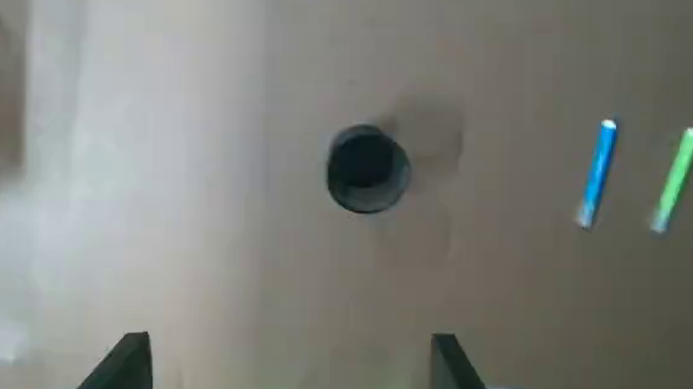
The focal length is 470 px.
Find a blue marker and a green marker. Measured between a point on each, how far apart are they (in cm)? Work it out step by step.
Blue marker: at (594, 173), depth ≈ 59.2 cm
Green marker: at (674, 181), depth ≈ 58.8 cm
Gap in the image plane ≈ 9.9 cm
Depth gap = 59.2 − 58.8 = 0.4 cm
Total distance = √(gap in the image plane² + depth gap²) = √(9.9² + 0.4²) = 9.9 cm
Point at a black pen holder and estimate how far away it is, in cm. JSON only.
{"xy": [366, 167], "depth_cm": 59.0}
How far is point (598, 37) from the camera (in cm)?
55.8
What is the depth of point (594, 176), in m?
0.593
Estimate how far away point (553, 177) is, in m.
0.595
